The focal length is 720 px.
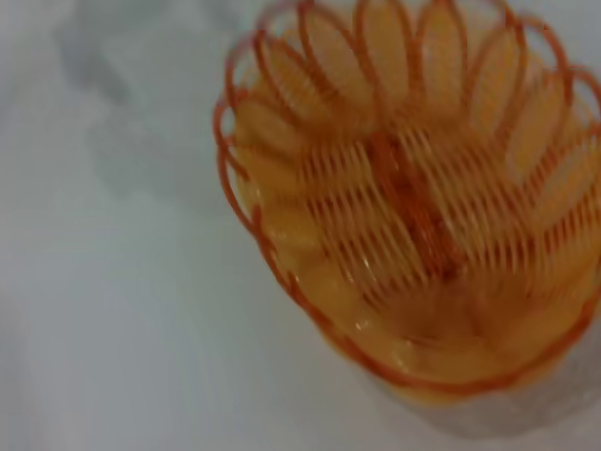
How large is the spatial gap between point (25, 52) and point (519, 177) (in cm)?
28.7

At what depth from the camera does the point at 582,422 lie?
0.257 metres

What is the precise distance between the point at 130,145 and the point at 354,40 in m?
0.125

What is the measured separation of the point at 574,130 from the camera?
282 mm

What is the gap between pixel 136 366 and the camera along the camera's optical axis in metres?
0.299

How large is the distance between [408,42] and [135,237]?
15.2cm

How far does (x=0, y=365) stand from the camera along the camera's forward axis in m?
0.311

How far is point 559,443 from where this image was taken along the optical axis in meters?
0.254

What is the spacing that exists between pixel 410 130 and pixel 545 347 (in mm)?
112

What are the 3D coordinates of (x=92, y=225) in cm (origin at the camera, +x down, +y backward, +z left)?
(0.0, -34.5, 9.8)

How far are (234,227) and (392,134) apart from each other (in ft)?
0.271

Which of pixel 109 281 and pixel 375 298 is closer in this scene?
pixel 375 298

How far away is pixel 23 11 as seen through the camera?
1.445 feet

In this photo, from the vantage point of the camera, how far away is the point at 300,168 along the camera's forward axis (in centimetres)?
30.8

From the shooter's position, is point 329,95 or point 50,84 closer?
point 329,95

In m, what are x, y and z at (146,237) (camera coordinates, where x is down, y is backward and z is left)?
(0.006, -0.336, 0.071)

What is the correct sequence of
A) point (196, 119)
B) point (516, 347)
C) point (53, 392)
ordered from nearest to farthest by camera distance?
1. point (516, 347)
2. point (53, 392)
3. point (196, 119)

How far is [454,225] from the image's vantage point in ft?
0.949

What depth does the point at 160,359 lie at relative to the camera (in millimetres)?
299

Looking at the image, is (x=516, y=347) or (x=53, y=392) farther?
(x=53, y=392)

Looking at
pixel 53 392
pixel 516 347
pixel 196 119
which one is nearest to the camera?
pixel 516 347

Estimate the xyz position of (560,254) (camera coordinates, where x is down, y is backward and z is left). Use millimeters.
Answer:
(11, -265, -96)

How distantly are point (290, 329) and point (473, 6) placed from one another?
202 millimetres
